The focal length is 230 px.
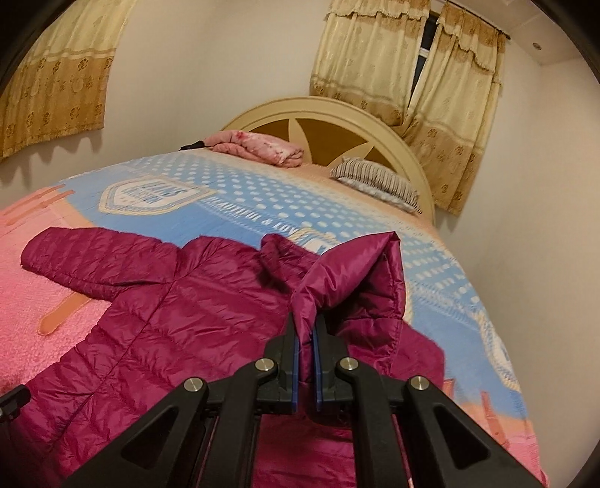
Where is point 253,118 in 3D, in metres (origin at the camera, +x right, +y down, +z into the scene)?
(-0.397, -1.112, 1.566)

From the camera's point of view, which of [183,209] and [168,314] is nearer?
[168,314]

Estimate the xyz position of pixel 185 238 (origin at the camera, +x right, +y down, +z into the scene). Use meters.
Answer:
(-0.240, -0.038, 0.425)

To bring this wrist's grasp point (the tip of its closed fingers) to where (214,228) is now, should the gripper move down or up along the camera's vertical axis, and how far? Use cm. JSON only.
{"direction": "up", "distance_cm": 10.3}

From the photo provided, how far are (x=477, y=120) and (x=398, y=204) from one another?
102.1 cm

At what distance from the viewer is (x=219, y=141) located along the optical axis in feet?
3.943

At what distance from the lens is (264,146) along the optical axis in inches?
46.22

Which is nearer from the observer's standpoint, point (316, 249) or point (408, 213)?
point (316, 249)

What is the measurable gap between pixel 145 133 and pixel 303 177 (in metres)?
1.481

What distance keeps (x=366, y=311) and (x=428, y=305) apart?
0.462 metres

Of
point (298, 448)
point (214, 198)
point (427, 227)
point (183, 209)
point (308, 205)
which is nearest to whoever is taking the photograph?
point (298, 448)

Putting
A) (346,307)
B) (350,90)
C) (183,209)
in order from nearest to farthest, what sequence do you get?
(346,307), (183,209), (350,90)

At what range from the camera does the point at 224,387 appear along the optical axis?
6.7cm

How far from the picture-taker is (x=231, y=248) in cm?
39.4

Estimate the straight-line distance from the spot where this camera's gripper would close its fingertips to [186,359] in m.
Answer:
0.166

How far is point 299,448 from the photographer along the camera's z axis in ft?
0.537

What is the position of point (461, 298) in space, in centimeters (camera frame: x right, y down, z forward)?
(48.7, 12.7, 57.5)

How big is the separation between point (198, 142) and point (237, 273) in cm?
182.3

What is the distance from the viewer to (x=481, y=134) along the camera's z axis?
1.143 meters

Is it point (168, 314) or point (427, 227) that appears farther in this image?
point (427, 227)

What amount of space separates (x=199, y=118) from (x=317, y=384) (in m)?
2.299

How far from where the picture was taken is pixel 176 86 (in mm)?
1389

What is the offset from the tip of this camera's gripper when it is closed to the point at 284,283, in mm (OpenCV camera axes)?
(-31, 4, 228)

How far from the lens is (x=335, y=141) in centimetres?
151.7

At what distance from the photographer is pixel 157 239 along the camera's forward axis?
365mm

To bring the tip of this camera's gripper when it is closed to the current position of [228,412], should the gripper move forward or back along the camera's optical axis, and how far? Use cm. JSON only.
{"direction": "back", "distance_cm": 7.7}

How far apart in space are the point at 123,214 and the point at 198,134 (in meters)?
1.774
